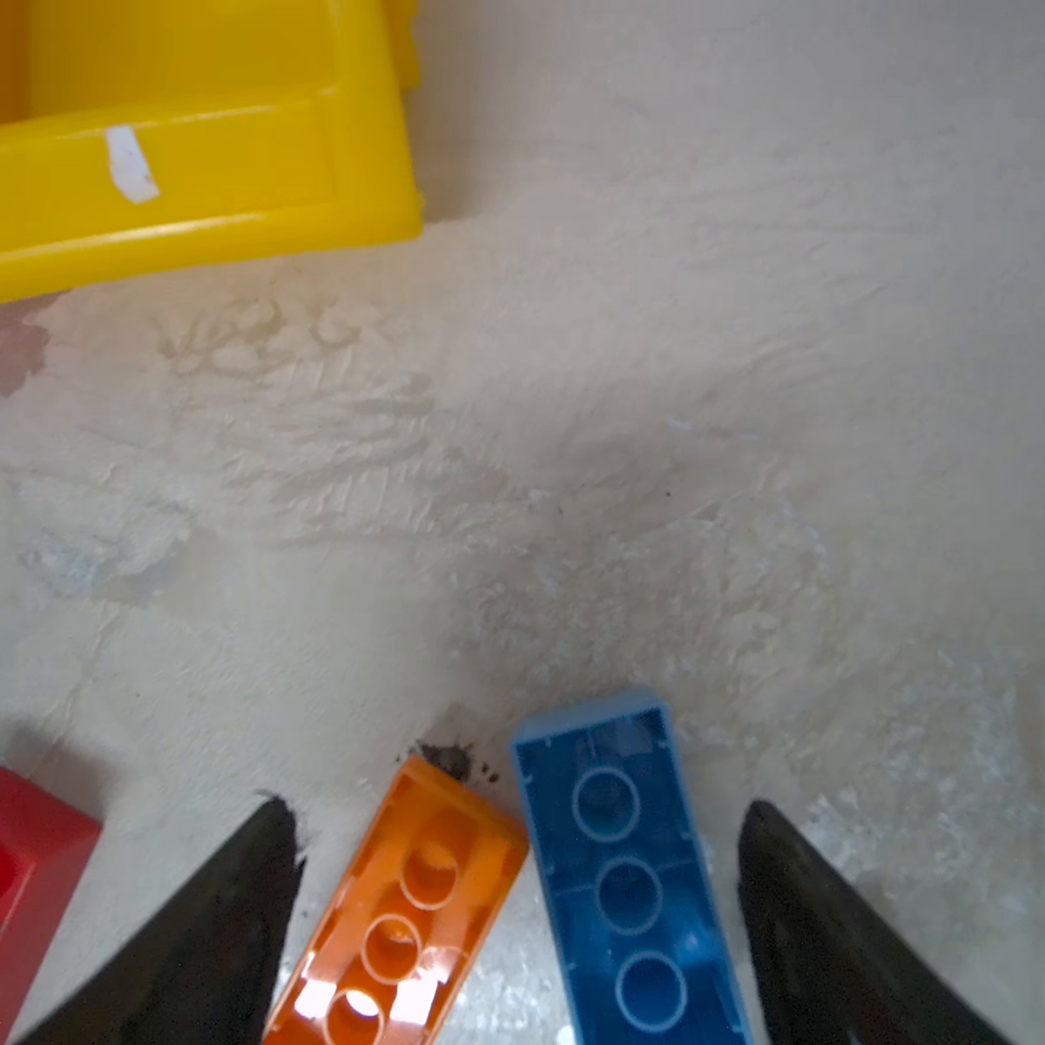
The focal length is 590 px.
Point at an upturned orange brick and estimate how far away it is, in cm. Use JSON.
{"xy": [406, 904], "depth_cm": 13.0}
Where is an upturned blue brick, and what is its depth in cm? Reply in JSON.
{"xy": [631, 878], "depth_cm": 12.1}
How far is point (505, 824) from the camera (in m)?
0.131
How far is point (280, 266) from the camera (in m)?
0.161
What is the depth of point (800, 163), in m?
0.155
